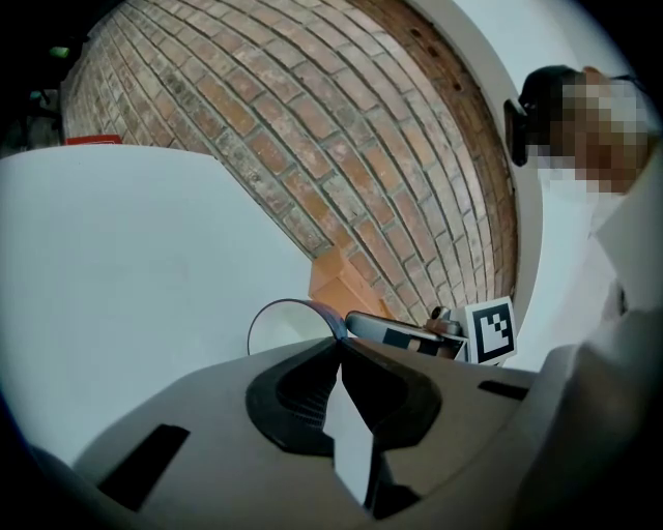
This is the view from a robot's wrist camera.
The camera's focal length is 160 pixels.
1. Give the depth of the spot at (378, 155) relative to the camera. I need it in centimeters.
About 29.8 cm
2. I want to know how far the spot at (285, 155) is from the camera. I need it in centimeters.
About 28.3 cm
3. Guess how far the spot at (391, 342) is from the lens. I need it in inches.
About 5.8 in
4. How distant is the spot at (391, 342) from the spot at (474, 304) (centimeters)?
About 9.1 cm
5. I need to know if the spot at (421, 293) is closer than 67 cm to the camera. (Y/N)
Y
